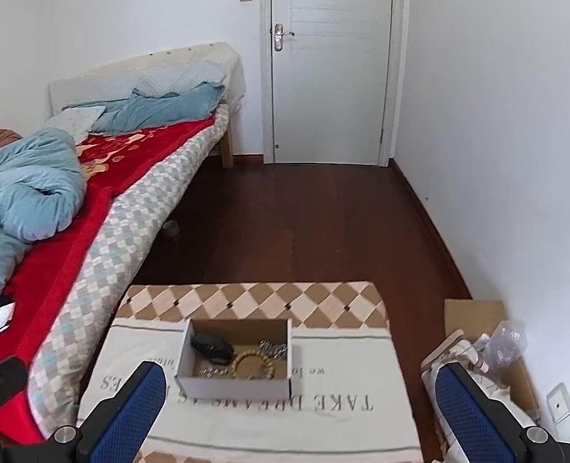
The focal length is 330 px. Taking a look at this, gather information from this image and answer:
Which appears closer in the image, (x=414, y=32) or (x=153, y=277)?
(x=153, y=277)

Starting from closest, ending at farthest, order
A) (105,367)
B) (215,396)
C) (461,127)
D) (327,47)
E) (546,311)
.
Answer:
(215,396) < (105,367) < (546,311) < (461,127) < (327,47)

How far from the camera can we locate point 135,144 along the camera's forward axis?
1.570 metres

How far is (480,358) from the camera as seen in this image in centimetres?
77.0

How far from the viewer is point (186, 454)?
1.291 ft

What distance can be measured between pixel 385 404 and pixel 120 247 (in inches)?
30.49

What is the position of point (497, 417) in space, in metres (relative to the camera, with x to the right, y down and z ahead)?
(0.060, 0.051, 0.066)

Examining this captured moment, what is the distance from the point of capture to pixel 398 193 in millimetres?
2075

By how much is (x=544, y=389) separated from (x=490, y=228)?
2.039 ft

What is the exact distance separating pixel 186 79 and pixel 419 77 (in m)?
1.499

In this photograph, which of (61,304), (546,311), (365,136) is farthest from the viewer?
(365,136)

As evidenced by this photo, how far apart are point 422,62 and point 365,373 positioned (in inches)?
71.79

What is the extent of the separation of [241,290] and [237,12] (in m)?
1.988

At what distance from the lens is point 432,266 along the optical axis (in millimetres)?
1451

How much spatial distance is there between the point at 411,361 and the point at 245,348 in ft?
2.418

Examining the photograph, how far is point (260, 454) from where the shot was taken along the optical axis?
39.8 cm

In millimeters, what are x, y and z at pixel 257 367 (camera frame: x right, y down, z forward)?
(-51, 236, 533)

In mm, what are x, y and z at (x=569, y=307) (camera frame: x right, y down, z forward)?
(732, 169, 582)

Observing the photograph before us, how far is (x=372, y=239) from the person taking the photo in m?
1.634

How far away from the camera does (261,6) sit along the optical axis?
1.801m

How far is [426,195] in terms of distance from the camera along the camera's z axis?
5.649 ft

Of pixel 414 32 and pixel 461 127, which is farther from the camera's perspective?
pixel 414 32

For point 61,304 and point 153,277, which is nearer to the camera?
point 61,304
